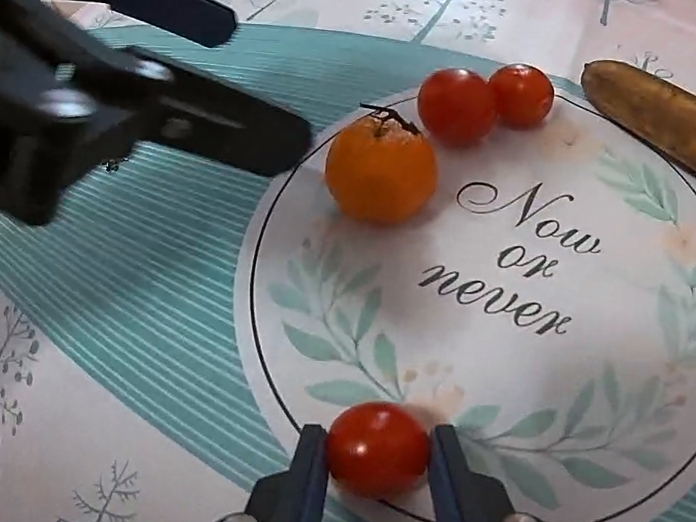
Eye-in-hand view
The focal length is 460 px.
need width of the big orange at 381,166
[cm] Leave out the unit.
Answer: 3.8
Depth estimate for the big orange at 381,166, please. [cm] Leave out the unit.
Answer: 14.4
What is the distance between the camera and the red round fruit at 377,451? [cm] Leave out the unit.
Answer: 11.2
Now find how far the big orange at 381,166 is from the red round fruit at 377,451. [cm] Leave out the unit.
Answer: 8.9
